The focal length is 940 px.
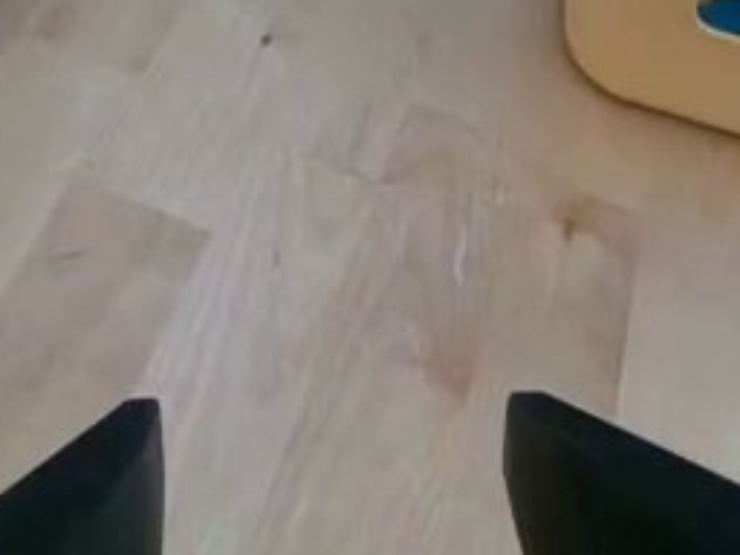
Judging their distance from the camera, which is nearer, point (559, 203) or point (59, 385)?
point (59, 385)

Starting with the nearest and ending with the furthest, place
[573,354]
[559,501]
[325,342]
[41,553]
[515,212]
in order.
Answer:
[41,553]
[559,501]
[325,342]
[573,354]
[515,212]

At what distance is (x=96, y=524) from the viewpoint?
72mm

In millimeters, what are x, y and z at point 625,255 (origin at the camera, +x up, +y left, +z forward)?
(8, -89, 346)

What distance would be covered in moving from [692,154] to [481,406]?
0.508ft

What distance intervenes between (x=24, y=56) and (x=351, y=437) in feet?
0.57

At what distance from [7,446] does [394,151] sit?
17.1 centimetres

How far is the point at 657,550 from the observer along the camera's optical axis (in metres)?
0.08

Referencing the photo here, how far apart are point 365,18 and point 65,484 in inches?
12.68

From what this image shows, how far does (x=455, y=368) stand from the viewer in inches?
11.82

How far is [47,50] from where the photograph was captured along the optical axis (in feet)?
1.05

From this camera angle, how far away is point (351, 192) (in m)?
0.33

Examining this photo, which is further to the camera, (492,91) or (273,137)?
(492,91)

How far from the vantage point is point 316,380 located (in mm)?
283

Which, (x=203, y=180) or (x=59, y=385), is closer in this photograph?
(x=59, y=385)

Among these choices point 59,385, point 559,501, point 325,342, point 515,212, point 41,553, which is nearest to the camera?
point 41,553

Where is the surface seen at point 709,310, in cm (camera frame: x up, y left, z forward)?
(-1.1, -11.6, 34.4)

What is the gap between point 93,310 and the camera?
27.3cm

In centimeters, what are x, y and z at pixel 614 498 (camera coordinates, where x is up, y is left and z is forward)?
(-1.9, -2.0, 8.4)

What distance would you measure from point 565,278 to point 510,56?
0.11 meters

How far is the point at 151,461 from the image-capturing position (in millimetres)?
92

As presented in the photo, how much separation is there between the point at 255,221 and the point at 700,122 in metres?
0.19

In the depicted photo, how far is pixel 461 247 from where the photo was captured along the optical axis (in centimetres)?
32.7
